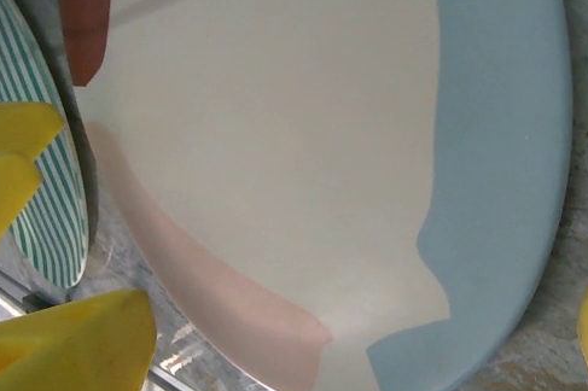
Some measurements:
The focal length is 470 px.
the green-white striped plate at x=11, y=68 left/right from fingers:
left by 24.0 centimeters
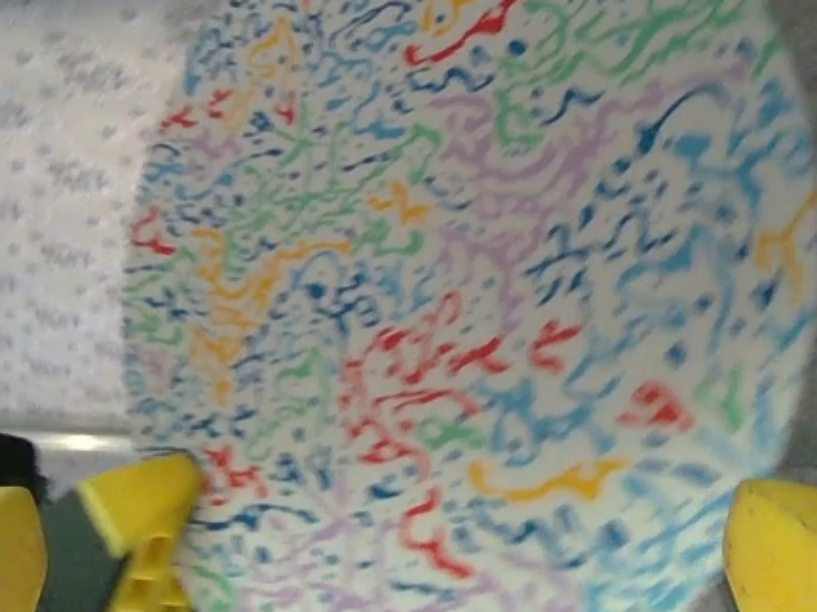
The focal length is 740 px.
the mosaic plate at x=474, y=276 left/right from fingers:
right by 2.4 centimeters
